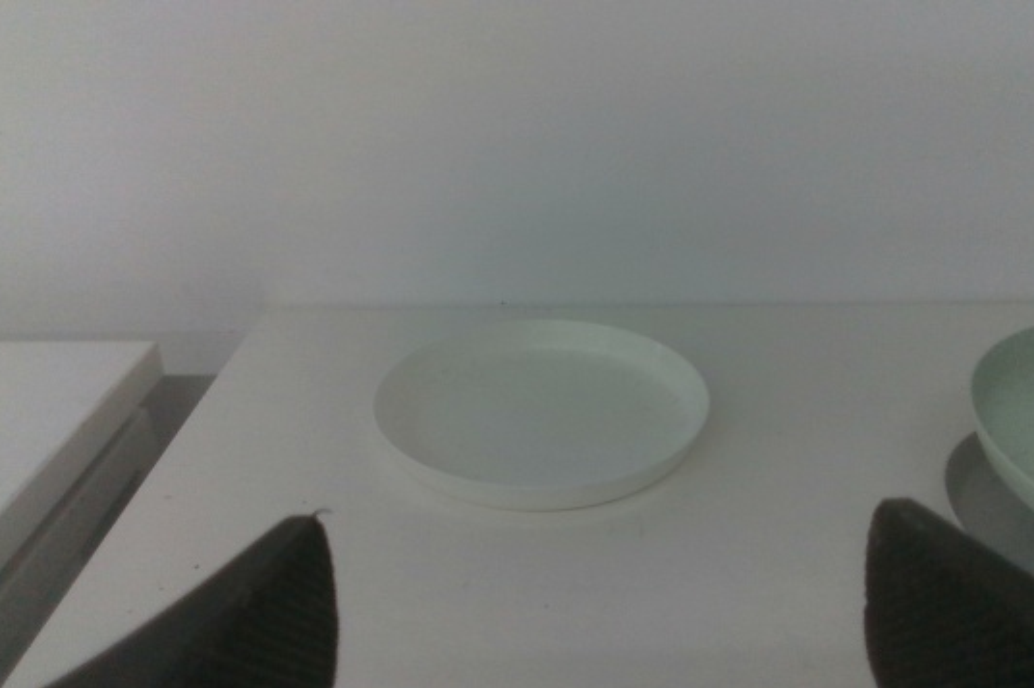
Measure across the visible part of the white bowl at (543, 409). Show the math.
True span ≈ 17.8 cm
Edges: (375, 416), (707, 416)
Apparent span = 707 - 375 = 332 px
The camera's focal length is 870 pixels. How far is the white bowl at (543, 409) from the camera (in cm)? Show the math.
Distance = focal length * true span / apparent span = 870 * 17.8 / 332 = 46.6 cm
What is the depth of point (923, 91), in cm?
57.6
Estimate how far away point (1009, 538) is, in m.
0.397
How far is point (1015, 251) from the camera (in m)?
0.632
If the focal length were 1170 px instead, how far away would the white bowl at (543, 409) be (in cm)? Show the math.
Distance = focal length * true span / apparent span = 1170 * 17.8 / 332 = 62.7 cm
